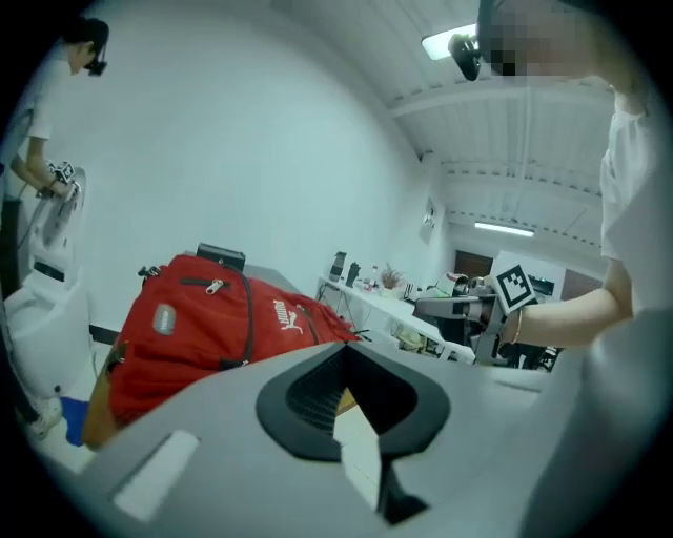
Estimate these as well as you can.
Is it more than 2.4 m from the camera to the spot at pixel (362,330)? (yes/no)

no

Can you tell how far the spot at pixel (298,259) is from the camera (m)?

1.17 m

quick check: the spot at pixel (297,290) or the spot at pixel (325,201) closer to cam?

the spot at pixel (297,290)

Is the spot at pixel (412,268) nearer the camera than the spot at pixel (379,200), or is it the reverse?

the spot at pixel (379,200)

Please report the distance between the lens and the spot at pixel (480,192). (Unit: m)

2.15 m

